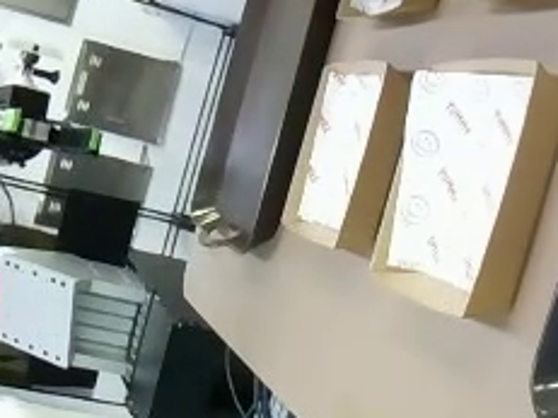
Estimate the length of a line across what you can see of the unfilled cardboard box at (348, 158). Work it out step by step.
Physical size ~ 14.7 cm
Opposite edges: (324, 245), (375, 64)
Size in pixels = sqrt((375 - 324)**2 + (245 - 64)**2) = 188 px
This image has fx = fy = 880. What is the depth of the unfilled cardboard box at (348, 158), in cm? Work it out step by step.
Depth = focal length * physical size / size in pixels = 880 * 14.7 / 188 = 68.8 cm
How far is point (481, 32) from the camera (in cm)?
56.4
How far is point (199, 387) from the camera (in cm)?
182.6
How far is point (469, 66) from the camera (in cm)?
52.4
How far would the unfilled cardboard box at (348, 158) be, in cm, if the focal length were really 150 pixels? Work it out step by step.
Depth = focal length * physical size / size in pixels = 150 * 14.7 / 188 = 11.7 cm
